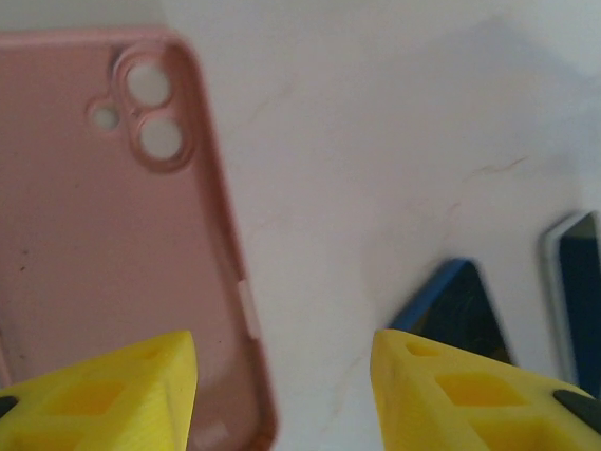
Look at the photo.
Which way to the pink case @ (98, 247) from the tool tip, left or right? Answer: Left.
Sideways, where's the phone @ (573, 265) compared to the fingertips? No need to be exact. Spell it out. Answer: Right eight inches.
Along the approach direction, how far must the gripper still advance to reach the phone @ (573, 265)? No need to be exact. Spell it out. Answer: Six inches.
